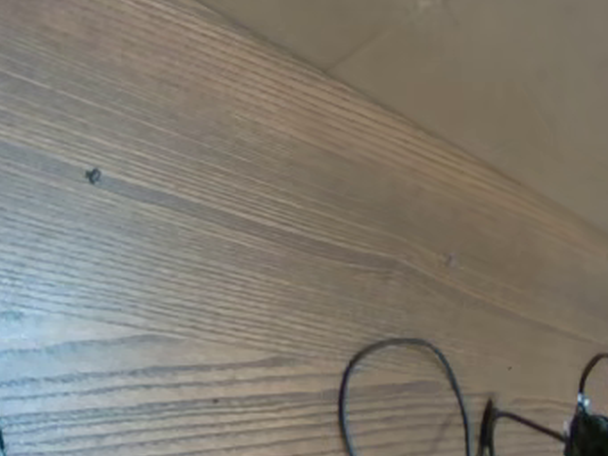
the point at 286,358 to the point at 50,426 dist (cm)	16.6
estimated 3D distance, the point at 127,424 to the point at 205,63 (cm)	26.1
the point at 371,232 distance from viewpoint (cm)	51.1
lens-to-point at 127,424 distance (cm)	32.8
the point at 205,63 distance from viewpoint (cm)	43.5
